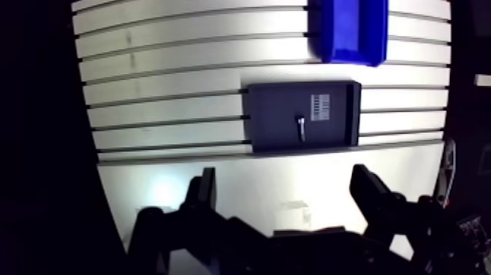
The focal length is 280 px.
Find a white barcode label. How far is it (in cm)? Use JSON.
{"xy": [319, 99], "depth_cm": 50.7}
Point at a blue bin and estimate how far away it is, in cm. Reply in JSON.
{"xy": [354, 28], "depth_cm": 46.2}
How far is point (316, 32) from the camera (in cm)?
47.1
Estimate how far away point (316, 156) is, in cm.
54.3
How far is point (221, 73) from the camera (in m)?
0.502
